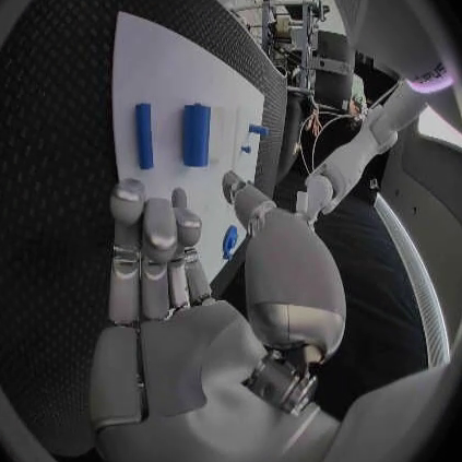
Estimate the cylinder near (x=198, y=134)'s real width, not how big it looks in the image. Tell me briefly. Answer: Maybe 0.031 m.
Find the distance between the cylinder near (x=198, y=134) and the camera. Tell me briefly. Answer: Estimated at 0.156 m.
